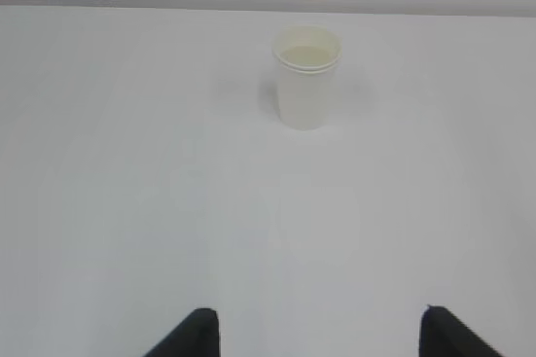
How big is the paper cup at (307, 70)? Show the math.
Real size ≈ 10.4 cm
Opposite edges: (307, 26), (307, 128)
Size in the image = 128 − 26 = 102 px
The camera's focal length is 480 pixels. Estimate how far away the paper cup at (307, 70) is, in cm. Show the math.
Depth = focal length × real size / size in the image = 480 × 10.4 / 102 = 48.9 cm
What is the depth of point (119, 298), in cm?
39.0
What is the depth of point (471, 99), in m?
0.594
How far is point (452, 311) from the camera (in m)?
0.407
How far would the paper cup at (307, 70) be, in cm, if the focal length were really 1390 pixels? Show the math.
Depth = focal length × real size / size in the image = 1390 × 10.4 / 102 = 141.7 cm
